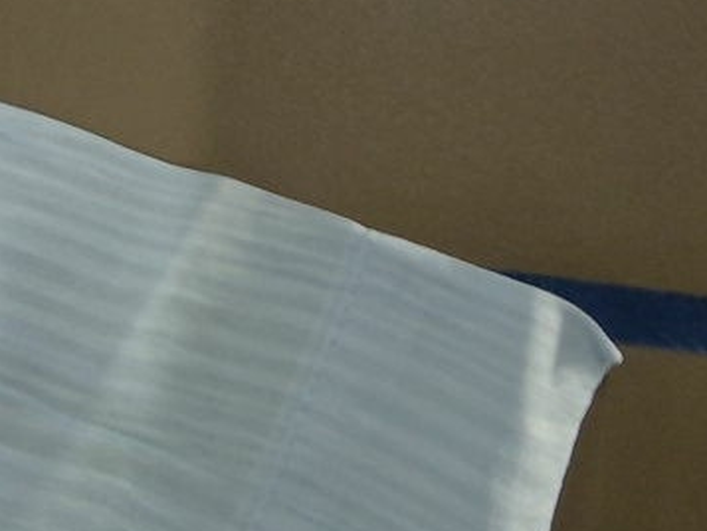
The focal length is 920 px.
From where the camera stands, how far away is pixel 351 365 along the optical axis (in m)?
0.161

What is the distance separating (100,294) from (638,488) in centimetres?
10.0

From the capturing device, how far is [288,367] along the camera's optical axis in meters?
0.161

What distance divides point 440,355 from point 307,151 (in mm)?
43

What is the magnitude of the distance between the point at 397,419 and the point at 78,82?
83 millimetres

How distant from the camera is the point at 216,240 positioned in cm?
16.2

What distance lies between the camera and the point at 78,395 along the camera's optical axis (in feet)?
0.530

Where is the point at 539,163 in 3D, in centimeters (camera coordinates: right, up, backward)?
(3.3, 1.8, -16.3)

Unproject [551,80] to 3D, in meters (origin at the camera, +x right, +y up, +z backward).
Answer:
(0.035, 0.033, -0.163)

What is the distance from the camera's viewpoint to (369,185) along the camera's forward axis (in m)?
0.163

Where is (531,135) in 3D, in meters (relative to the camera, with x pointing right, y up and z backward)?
(0.032, 0.023, -0.163)

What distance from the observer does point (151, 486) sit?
0.528 ft

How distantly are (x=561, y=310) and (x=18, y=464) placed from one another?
9.9cm

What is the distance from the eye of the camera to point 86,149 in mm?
163

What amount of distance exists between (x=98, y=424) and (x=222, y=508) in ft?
0.086

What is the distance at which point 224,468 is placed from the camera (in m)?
0.161

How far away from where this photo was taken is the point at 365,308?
0.528ft
